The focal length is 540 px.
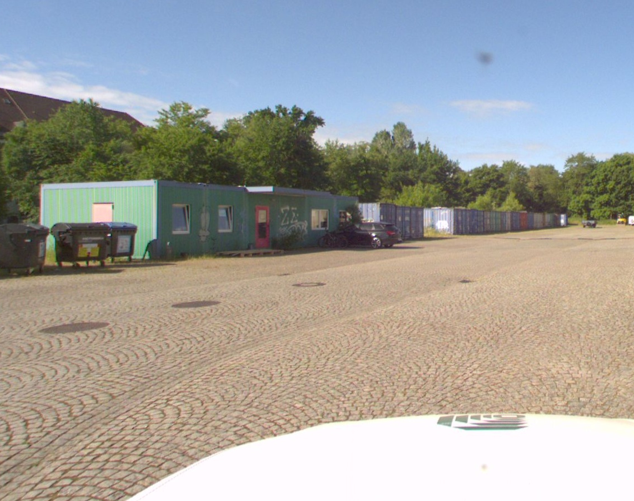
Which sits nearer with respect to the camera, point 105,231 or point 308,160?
point 105,231

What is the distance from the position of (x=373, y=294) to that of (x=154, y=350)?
204 inches

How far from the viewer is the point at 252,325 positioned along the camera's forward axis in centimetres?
912

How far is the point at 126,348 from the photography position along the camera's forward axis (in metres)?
7.83

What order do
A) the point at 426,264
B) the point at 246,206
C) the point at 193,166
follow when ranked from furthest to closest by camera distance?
the point at 193,166 → the point at 246,206 → the point at 426,264

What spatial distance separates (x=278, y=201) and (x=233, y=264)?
798 cm

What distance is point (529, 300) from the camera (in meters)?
9.52

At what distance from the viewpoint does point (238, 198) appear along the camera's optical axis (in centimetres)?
2650

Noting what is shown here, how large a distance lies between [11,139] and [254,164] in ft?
89.0

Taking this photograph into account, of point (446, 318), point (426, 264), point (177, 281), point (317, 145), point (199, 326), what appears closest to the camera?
point (446, 318)

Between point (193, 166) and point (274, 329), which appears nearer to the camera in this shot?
point (274, 329)

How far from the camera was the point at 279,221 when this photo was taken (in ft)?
95.3

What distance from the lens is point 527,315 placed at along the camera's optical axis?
8109 mm

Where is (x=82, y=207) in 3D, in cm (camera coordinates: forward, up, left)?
(2489, 180, 874)

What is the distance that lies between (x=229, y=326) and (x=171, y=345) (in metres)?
1.17

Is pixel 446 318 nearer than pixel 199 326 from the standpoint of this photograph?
Yes

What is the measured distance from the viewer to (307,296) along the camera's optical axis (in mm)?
11885

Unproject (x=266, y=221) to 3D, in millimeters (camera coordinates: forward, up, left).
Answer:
(28269, 1446, 2132)

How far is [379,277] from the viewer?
15.1m

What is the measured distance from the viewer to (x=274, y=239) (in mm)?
28671

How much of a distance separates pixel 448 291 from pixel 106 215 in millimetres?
16272

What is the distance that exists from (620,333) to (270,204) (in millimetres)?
23318

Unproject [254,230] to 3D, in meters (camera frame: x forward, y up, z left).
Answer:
(27.49, 0.97, 2.61)
